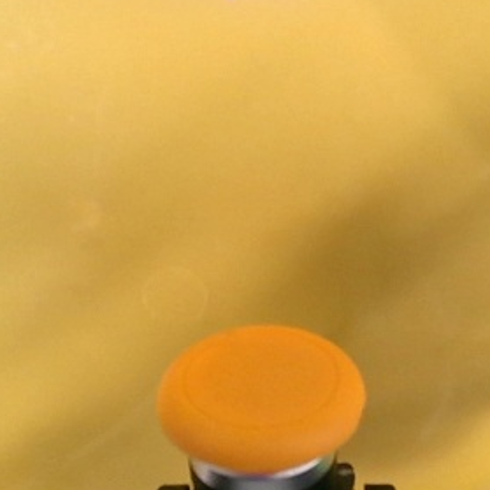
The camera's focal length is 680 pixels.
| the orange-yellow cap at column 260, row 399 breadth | 0.04 metres |
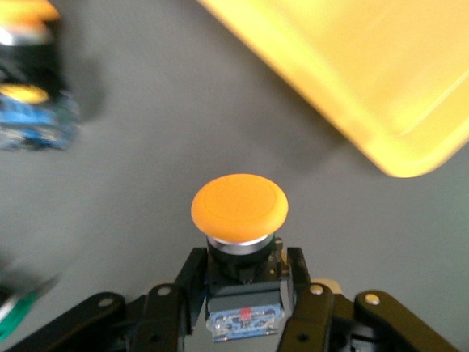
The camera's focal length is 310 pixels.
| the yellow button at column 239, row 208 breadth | 0.04 metres |
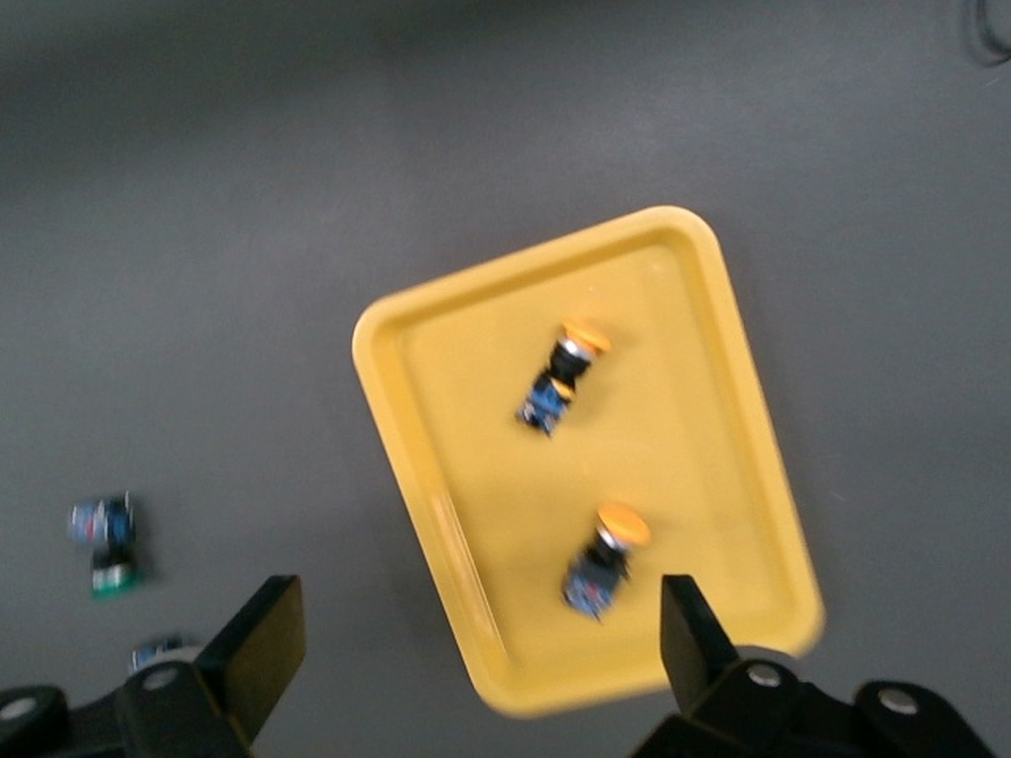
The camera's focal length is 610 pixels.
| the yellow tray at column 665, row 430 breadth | 0.27 metres |
